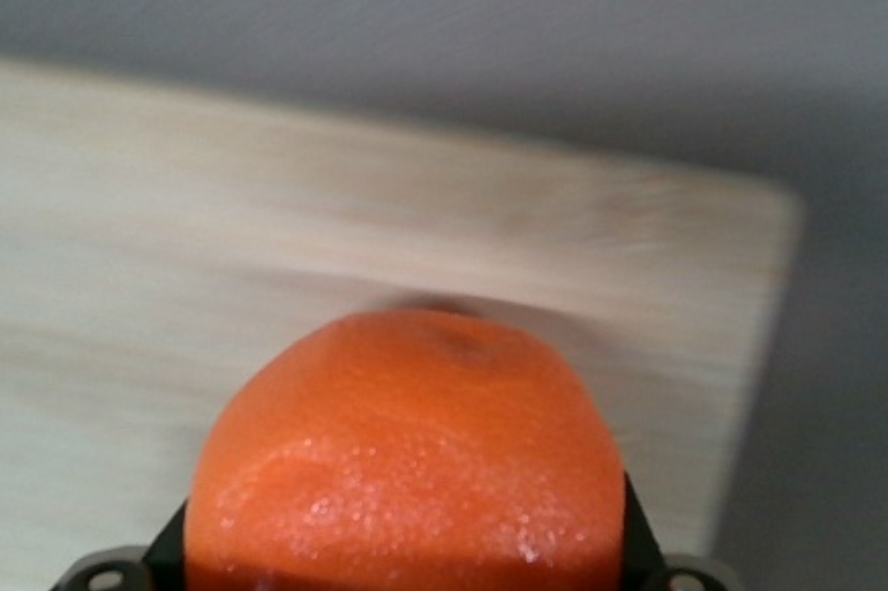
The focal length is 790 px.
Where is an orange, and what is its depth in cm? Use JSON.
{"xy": [405, 512], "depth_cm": 10.8}
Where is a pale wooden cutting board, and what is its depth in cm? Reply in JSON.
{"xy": [61, 258], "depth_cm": 16.7}
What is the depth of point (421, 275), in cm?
16.3
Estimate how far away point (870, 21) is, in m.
0.157
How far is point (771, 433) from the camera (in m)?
0.179
